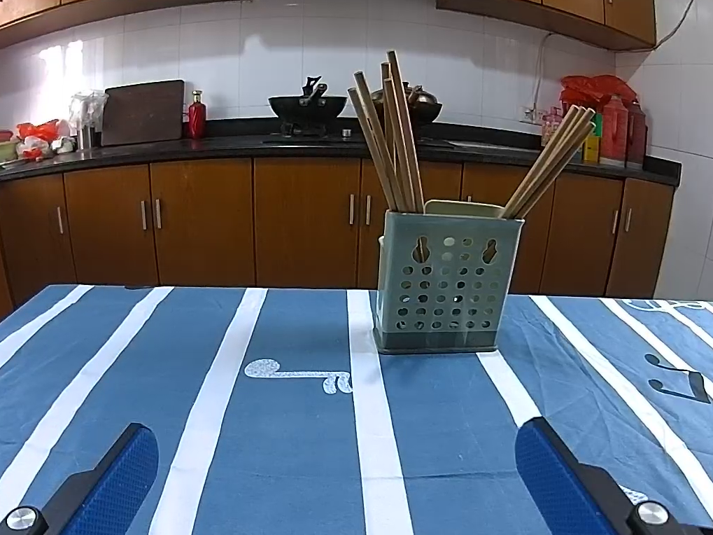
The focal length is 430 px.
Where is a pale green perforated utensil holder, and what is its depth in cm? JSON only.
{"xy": [445, 264], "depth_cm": 39.0}
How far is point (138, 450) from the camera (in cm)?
10.1
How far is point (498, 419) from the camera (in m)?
0.33
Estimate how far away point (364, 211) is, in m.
1.52
